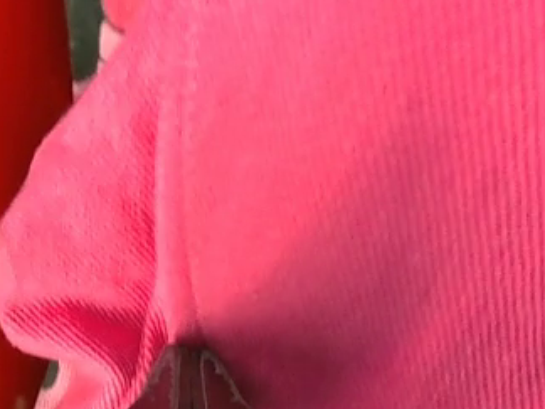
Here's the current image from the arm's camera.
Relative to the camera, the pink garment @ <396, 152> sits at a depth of 4 inches.
